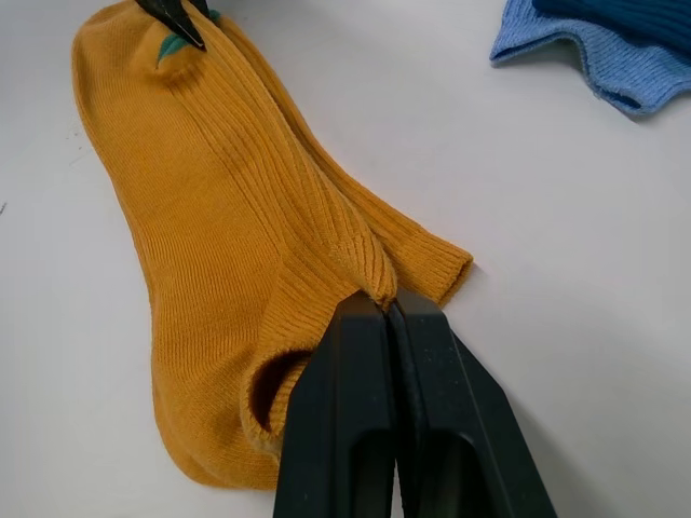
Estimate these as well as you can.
* **deeper object, pixel (x=64, y=496) vs pixel (x=436, y=85):** pixel (x=436, y=85)
* **proximity winner pixel (x=476, y=19) vs pixel (x=311, y=222):** pixel (x=311, y=222)
* **relative depth pixel (x=157, y=340) wrt pixel (x=683, y=377) (cm):** 2.0
